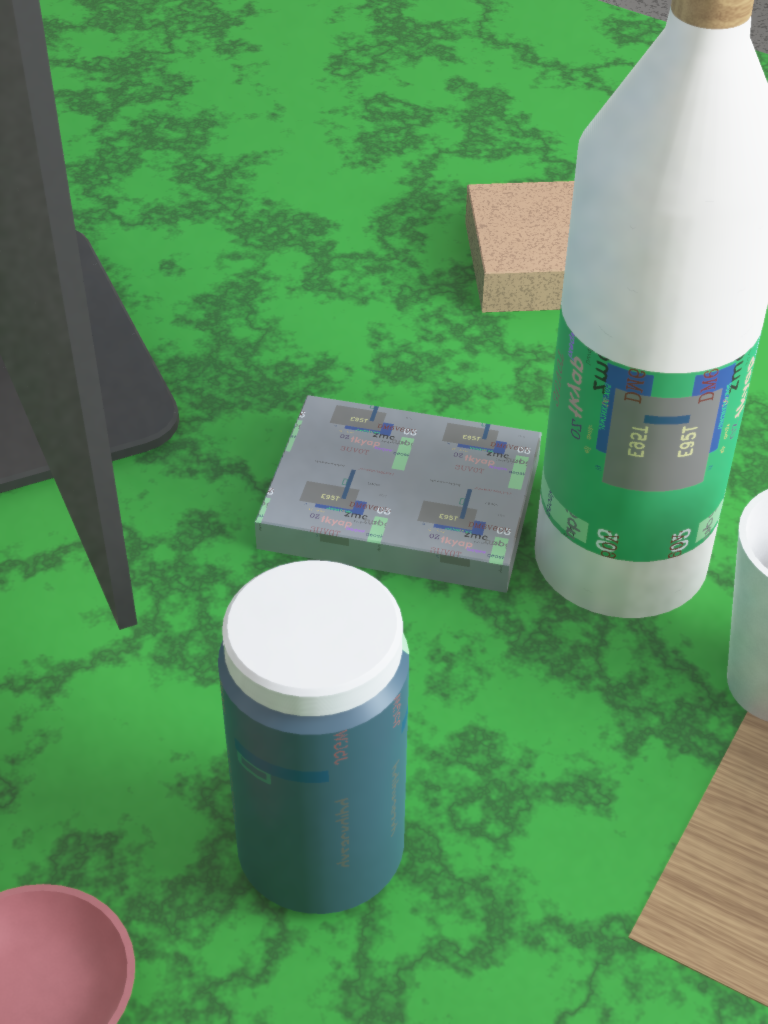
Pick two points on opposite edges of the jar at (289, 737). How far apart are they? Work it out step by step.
Actual size ≈ 6.8 cm
Opposite edges: (226, 737), (406, 737)
Apparent size = 406 - 226 = 180 px
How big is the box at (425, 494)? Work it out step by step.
Actual size ≈ 13.0 cm
Opposite edges: (276, 469), (525, 512)
Apparent size = √((525 - 276)² + (512 - 469)²) = 253 px
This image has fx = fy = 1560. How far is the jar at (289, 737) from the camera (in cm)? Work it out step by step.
Distance from the camera = focal length · actual size / apparent size = 1560 · 6.8 / 180 = 58.9 cm
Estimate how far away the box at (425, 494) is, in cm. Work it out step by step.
Distance from the camera = focal length · actual size / apparent size = 1560 · 13.0 / 253 = 80.2 cm
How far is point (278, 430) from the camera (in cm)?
85.8
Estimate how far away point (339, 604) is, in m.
0.571
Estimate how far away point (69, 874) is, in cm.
65.8
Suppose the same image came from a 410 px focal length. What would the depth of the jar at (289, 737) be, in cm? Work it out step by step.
Distance from the camera = focal length · actual size / apparent size = 410 · 6.8 / 180 = 15.5 cm
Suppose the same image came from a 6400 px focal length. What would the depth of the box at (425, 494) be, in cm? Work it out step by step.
Distance from the camera = focal length · actual size / apparent size = 6400 · 13.0 / 253 = 328.9 cm
